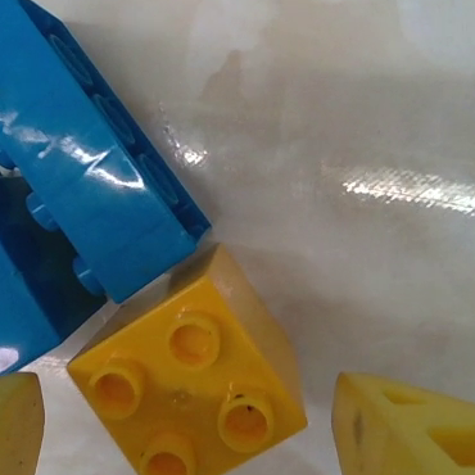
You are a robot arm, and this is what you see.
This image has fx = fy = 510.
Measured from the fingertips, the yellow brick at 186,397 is 0.9 centimeters away.
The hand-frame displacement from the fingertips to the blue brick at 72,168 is 2.2 centimeters left, 3.7 centimeters up and 2.1 centimeters forward.
